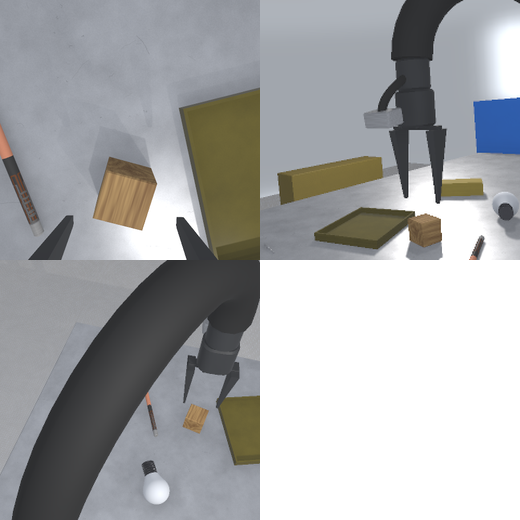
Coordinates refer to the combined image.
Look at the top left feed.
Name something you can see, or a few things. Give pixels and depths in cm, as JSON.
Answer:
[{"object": "cube", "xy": [125, 194], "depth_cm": 17.1}, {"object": "pen", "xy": [11, 166], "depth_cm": 19.7}, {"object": "tray", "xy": [248, 170], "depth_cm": 21.0}]

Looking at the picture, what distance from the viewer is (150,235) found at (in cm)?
22.0

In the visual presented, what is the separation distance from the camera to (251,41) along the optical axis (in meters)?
0.196

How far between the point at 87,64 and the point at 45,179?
0.110 metres

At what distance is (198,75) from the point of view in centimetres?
19.9

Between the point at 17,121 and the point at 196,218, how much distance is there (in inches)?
7.45

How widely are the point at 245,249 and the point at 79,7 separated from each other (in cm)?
26.9

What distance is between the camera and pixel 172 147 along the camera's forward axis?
0.208 metres

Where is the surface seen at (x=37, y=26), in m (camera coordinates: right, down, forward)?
(-0.077, -0.086, 0.188)

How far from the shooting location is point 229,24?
7.60 inches

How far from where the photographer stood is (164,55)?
195 millimetres

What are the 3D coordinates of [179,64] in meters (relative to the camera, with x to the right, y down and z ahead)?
(0.043, -0.056, 0.197)

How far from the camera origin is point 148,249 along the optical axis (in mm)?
223

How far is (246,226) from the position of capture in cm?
21.9

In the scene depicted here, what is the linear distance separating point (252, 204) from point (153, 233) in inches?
3.85
